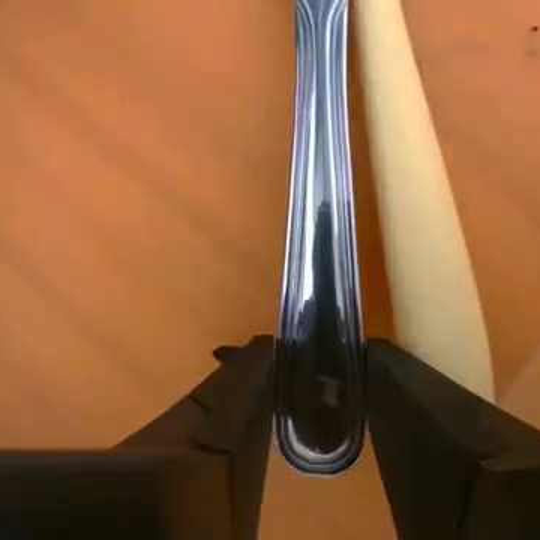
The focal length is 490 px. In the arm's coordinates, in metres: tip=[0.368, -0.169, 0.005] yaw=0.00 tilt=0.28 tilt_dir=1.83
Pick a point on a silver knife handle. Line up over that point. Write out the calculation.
Silver knife handle: pixel (315, 225)
Spot straight below the gripper: (327, 355)
Error right in the picture ≈ -0.003 m
Error up in the picture ≈ 0.029 m
Picture right, in the arm's axes = (cos(yaw), sin(yaw)) = (cos(0.00), sin(0.00)) = (1.000, 0.000)
Picture up, in the arm's axes = (-sin(yaw), cos(yaw)) = (0.000, 1.000)
Move = error right × picture right + error up × picture up = -0.003 × (1.000, 0.000) + 0.029 × (0.000, 1.000) = (-0.003, 0.029) m
Goal = tip + move = (0.368, -0.169) + (-0.003, 0.029) = (0.365, -0.140) m
Distance to move = √((-0.003)² + 0.029²) = 0.029 m
Lined up already (within 0.02 m)? 0.029 ≥ 0.02, so no
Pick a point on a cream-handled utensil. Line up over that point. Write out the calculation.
Cream-handled utensil: pixel (420, 225)
Spot straight below the gripper: (327, 355)
Error right in the picture ≈ 0.018 m
Error up in the picture ≈ 0.029 m
Picture right, in the arm's axes = (cos(yaw), sin(yaw)) = (cos(0.00), sin(0.00)) = (1.000, 0.000)
Picture up, in the arm's axes = (-sin(yaw), cos(yaw)) = (0.000, 1.000)
Move = error right × picture right + error up × picture up = 0.018 × (1.000, 0.000) + 0.029 × (0.000, 1.000) = (0.018, 0.029) m
Goal = tip + move = (0.368, -0.169) + (0.018, 0.029) = (0.386, -0.140) m
Distance to move = √(0.018² + 0.029²) = 0.034 m
Lined up already (within 0.02 m)? 0.034 ≥ 0.02, so no
